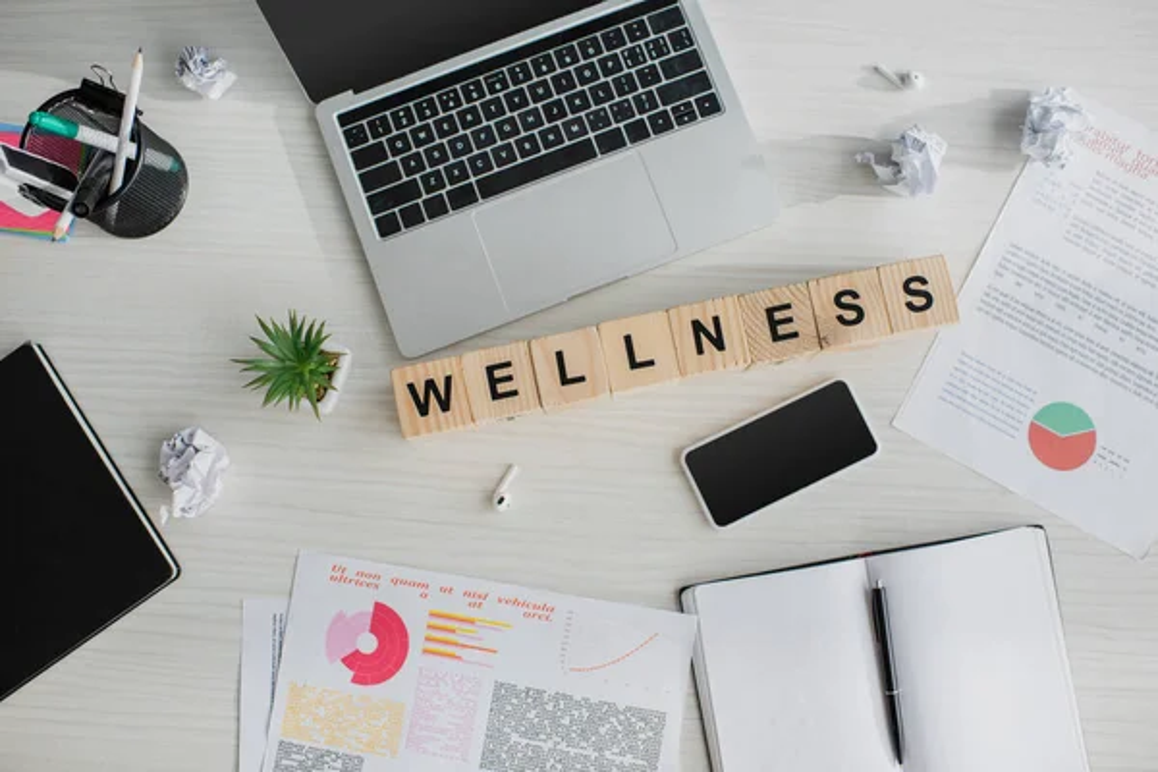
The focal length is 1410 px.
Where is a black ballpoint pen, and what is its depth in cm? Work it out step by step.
Location: (888, 670)
Edges: (877, 583), (902, 763)
Size in the image = sqrt((902 - 877)**2 + (763 - 583)**2) = 182 px
Real size ~ 12.8 cm
Distance = focal length * real size / size in the image = 1410 * 12.8 / 182 = 99.2 cm
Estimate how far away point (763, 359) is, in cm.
100.8
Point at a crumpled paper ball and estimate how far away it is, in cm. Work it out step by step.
Location: (192, 471)
Edges: (186, 516), (199, 427)
Size in the image = sqrt((199 - 186)**2 + (516 - 427)**2) = 90 px
Real size ~ 6.3 cm
Distance = focal length * real size / size in the image = 1410 * 6.3 / 90 = 98.7 cm
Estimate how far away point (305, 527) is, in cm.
101.9
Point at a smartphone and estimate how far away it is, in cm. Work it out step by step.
Location: (778, 452)
Edges: (695, 493), (863, 413)
Size in the image = sqrt((863 - 695)**2 + (493 - 413)**2) = 186 px
Real size ~ 13.4 cm
Distance = focal length * real size / size in the image = 1410 * 13.4 / 186 = 101.6 cm
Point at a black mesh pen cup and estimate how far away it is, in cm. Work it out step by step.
Location: (141, 176)
Edges: (45, 103), (172, 220)
Size in the image = sqrt((172 - 45)**2 + (220 - 103)**2) = 173 px
Real size ~ 12.1 cm
Distance = focal length * real size / size in the image = 1410 * 12.1 / 173 = 98.6 cm
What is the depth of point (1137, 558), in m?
1.03
